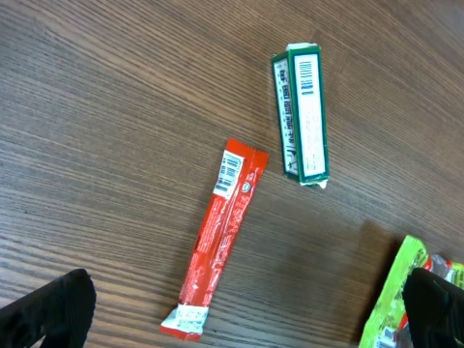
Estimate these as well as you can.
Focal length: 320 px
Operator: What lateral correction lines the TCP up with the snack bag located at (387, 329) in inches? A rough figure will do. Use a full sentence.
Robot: Seen from the wrist camera, the snack bag located at (387, 329) is offset from the fingertips by 5 inches to the right.
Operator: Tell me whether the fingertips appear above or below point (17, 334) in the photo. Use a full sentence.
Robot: In the photo, the fingertips are above point (17, 334).
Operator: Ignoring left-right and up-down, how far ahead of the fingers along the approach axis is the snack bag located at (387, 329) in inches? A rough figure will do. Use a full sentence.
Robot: Ignoring sideways offset, the snack bag located at (387, 329) is ahead of the fingertips along the approach axis by 6 inches.
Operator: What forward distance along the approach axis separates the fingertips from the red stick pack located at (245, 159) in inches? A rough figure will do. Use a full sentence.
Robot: For the fingertips to be even with the red stick pack located at (245, 159), the arm must advance 6 inches.
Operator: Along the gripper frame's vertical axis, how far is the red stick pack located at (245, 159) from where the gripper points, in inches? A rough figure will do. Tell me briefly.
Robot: Move the gripper 1 inch down.
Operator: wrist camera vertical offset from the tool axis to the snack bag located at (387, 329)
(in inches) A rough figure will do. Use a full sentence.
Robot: In the end effector frame, the vertical misalignment between the approach axis and the snack bag located at (387, 329) is 8 inches down.
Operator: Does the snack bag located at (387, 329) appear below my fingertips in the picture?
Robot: Yes.
